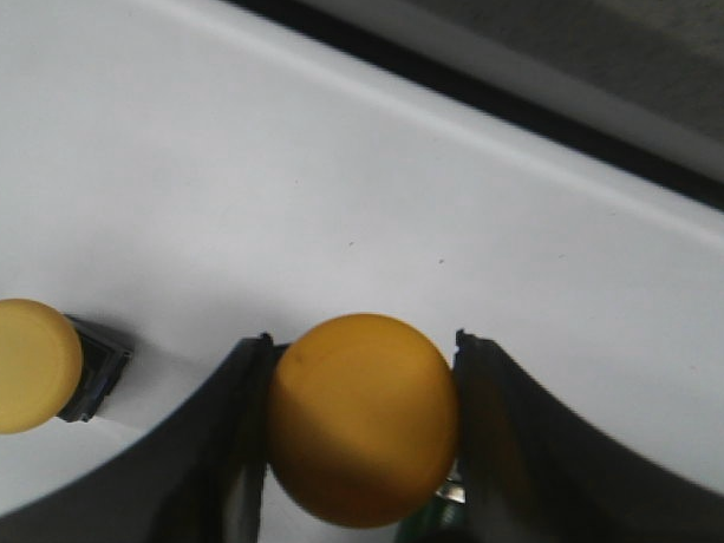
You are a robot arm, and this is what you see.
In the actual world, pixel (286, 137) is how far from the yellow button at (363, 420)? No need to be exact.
184 mm.

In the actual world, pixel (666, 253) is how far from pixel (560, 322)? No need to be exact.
71 mm.

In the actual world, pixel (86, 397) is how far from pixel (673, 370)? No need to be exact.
262 mm.

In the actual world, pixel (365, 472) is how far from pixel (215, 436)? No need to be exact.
34 mm.

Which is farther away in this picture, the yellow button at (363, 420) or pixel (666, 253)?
Pixel (666, 253).

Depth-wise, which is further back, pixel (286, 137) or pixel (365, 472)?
Pixel (286, 137).

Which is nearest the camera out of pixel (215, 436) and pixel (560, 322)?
Pixel (215, 436).

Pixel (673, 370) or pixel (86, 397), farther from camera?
Pixel (673, 370).

